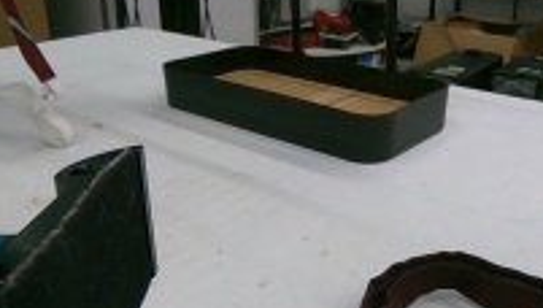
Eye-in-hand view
The camera depth at the spot at <233, 109> is forty centimetres.
From the viewpoint of this photo, the spot at <328, 109> is thirty-four centimetres away.
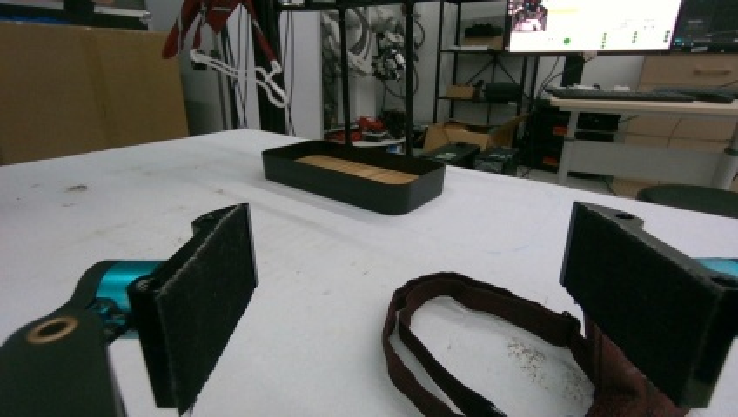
The camera depth at the spot at <617, 231> is eight centimetres.
From the viewpoint of this photo, the spot at <380, 132> is two hundred ninety-eight centimetres away.
